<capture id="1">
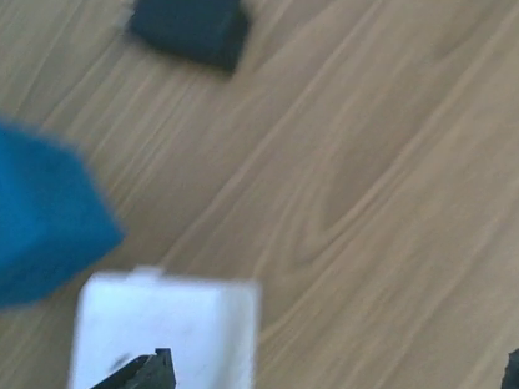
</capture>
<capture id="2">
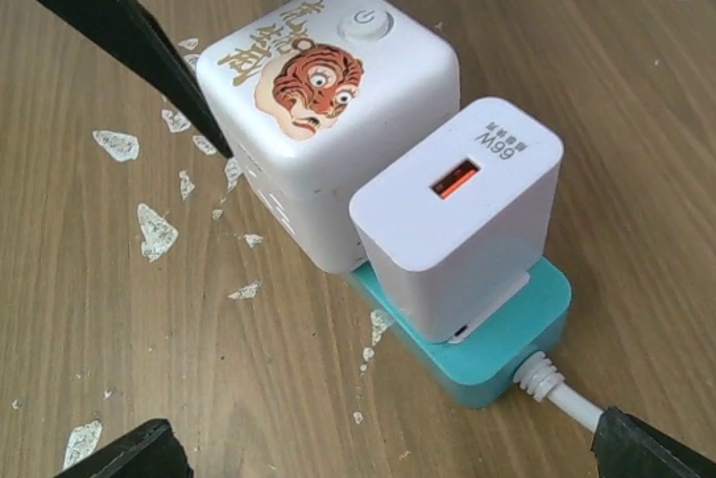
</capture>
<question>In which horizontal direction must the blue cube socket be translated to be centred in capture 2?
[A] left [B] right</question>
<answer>A</answer>
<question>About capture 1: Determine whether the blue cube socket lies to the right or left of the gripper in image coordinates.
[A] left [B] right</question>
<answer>A</answer>
